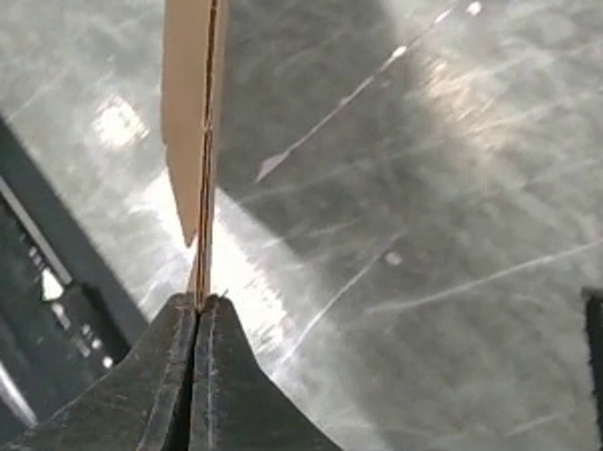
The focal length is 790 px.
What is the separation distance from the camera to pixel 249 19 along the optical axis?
464mm

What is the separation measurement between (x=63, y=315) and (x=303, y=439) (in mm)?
421

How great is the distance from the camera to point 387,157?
0.44 m

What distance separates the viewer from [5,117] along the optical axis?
0.50 metres

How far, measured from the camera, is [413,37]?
1.447 ft

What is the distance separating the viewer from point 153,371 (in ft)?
0.34

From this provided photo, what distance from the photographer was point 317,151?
1.470 feet

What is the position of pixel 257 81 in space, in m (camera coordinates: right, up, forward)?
(-0.026, 0.084, 0.460)

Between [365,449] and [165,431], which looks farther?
[365,449]

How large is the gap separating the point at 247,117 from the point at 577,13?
185 mm

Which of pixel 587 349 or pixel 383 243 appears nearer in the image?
pixel 587 349

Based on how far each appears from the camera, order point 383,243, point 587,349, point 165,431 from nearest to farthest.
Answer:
point 165,431
point 587,349
point 383,243

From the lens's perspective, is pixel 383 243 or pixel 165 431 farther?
pixel 383 243

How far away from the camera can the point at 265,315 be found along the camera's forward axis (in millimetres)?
447

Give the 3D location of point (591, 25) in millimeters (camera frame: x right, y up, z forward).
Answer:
(149, 104, 420)

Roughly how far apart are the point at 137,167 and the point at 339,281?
0.14 m

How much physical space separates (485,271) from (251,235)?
12.9cm

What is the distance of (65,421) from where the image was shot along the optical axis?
86mm

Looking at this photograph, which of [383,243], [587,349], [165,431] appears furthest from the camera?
[383,243]

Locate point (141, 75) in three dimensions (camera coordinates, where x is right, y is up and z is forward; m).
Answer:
(-0.099, 0.093, 0.478)

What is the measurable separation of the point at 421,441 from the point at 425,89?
0.617 feet

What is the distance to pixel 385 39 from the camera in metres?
0.45

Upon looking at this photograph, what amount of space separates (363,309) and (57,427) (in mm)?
356
